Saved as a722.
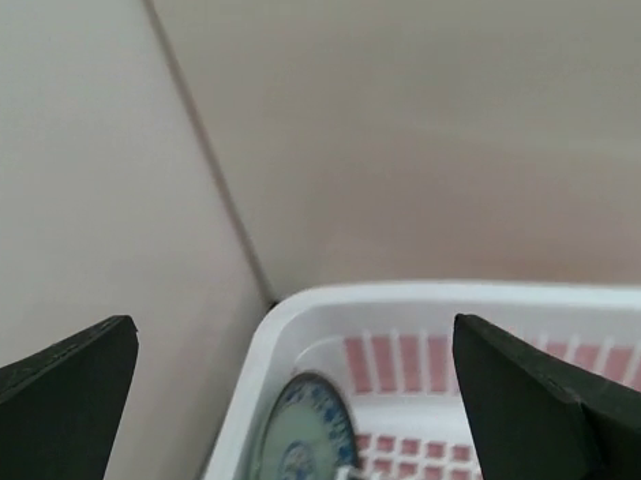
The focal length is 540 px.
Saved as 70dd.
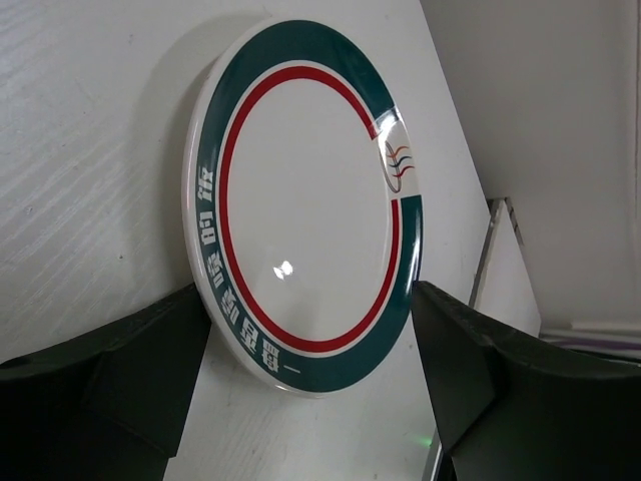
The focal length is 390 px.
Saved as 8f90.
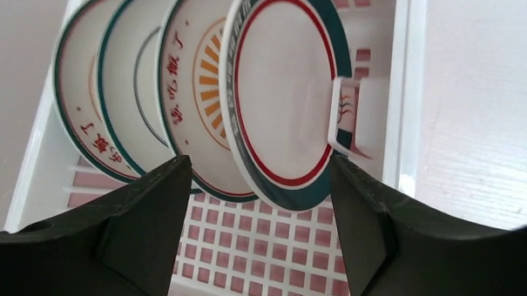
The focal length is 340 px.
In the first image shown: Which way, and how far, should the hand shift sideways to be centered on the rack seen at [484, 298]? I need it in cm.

11.8 cm to the right

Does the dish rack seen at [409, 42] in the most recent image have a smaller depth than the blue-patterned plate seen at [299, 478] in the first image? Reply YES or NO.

YES

